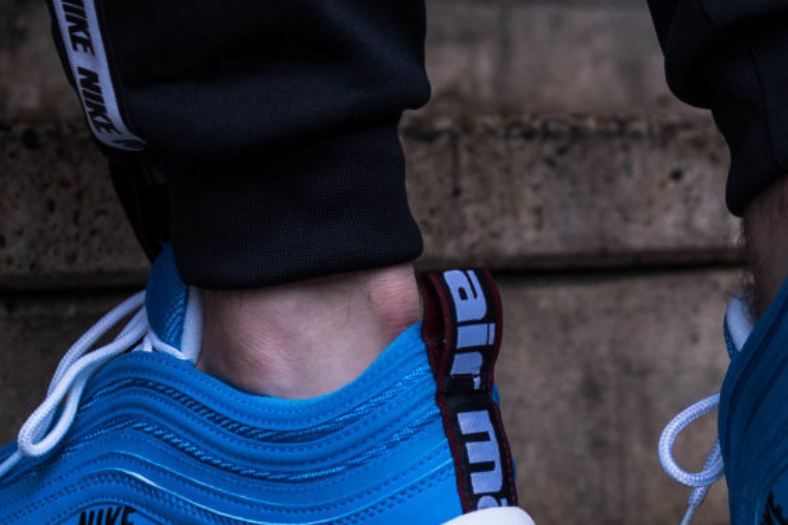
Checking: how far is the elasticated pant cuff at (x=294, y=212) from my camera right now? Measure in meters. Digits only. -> 0.810
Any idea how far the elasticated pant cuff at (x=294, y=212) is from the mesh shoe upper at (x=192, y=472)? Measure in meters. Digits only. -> 0.104
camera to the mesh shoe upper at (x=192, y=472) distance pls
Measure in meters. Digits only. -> 0.846
